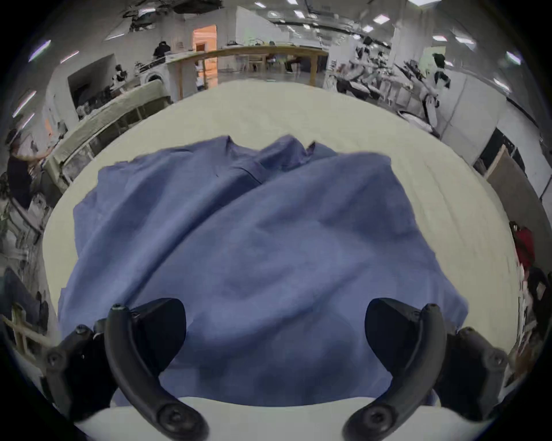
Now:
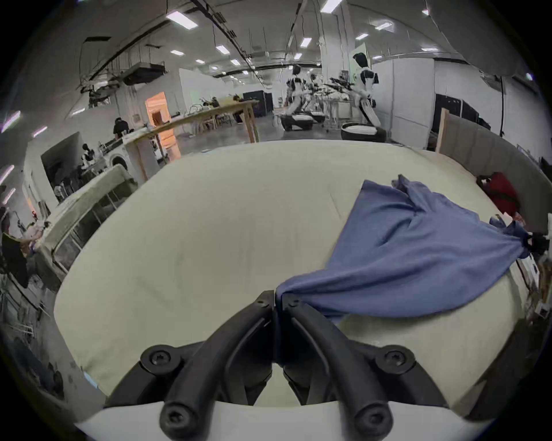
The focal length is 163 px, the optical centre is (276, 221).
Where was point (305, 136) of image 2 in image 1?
hidden
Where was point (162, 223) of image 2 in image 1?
[230, 125]
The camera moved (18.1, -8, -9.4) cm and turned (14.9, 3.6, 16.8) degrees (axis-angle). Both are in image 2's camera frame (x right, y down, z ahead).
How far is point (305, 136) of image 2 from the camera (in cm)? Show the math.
Match in image 1: hidden, so can't triangulate
Depth ≈ 288.0 cm
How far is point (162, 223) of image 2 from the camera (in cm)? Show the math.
Match in image 1: (230, 125)
Lens distortion: too large to triangulate
Depth ≈ 39.4 cm
